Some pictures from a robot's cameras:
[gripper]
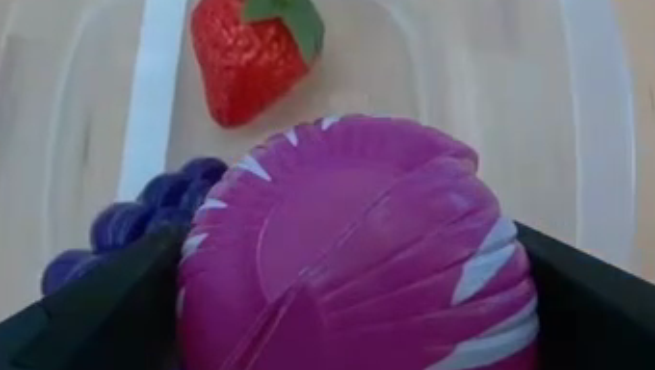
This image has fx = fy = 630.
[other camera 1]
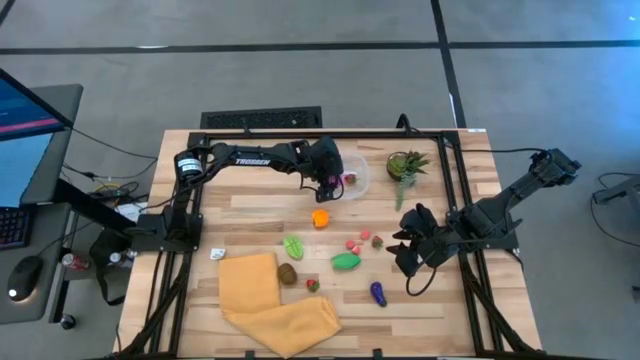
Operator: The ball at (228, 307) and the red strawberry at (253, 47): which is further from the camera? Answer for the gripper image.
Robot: The red strawberry
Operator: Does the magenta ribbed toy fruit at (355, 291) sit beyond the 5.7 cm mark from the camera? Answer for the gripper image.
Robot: Yes
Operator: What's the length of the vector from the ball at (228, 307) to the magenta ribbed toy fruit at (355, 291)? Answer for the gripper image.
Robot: 1.6 cm
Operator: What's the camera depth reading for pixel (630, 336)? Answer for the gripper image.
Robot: 7.2 cm
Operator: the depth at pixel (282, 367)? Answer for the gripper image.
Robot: 7.8 cm
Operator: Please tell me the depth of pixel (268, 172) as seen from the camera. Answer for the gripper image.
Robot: 8.7 cm
